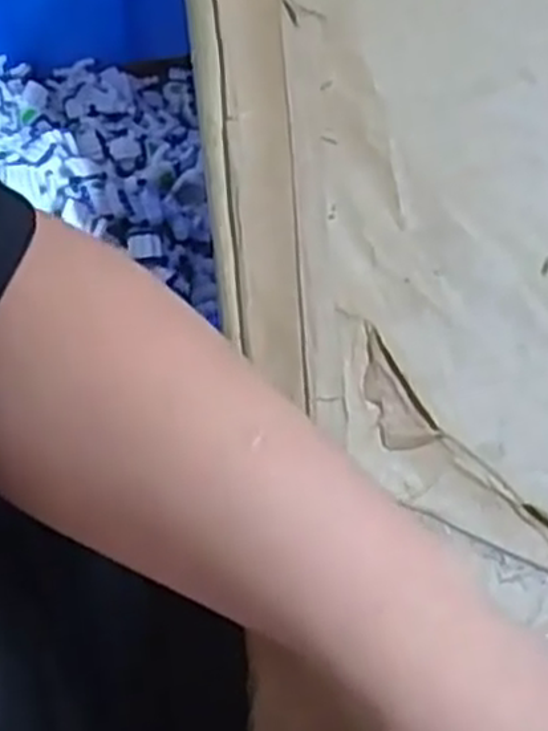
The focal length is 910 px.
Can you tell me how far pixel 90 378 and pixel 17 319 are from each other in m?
0.033

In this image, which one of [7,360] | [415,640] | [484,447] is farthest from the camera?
[484,447]

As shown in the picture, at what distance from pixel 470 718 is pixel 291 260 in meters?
0.229

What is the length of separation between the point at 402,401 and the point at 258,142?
0.497 ft

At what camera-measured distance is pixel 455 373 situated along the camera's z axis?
39.8 cm

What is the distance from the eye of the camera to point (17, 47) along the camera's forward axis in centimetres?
87.1

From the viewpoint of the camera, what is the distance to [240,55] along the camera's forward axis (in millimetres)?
461

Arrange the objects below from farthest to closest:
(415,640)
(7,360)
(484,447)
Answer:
(484,447) → (7,360) → (415,640)

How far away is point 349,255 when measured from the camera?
42.3cm

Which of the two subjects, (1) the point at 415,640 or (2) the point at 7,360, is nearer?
(1) the point at 415,640

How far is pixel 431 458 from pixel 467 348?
0.053 meters

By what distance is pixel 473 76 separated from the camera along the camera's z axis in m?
0.473

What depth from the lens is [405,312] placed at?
1.343ft

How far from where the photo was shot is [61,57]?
0.885 m

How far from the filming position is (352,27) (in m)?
0.474

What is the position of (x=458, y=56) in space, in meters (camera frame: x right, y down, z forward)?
(0.101, -0.169, 0.476)

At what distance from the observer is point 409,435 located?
38.8 cm

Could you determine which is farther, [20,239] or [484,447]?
[484,447]

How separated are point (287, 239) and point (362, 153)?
0.218ft

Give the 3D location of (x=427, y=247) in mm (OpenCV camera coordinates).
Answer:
(73, -57, 425)

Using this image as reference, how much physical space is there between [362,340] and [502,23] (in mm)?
218

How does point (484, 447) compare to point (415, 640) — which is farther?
point (484, 447)

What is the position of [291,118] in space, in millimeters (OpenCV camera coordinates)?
(9, -127, 451)
